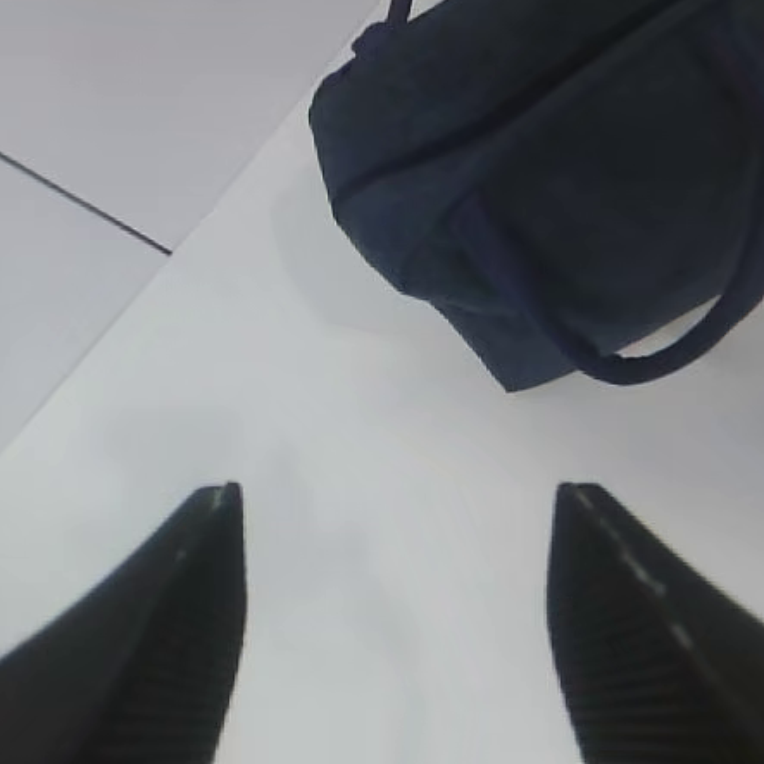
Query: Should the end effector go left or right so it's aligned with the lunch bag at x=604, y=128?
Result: From what I can see, right.
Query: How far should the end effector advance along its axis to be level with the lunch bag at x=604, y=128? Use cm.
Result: Around 23.1cm to go.
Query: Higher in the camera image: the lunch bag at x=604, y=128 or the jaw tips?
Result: In the camera image, the lunch bag at x=604, y=128 appears higher than the jaw tips.
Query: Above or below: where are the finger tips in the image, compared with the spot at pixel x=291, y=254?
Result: In the image, the finger tips are below the spot at pixel x=291, y=254.
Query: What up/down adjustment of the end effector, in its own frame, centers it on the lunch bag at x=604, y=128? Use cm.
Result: It's 2.5cm up.
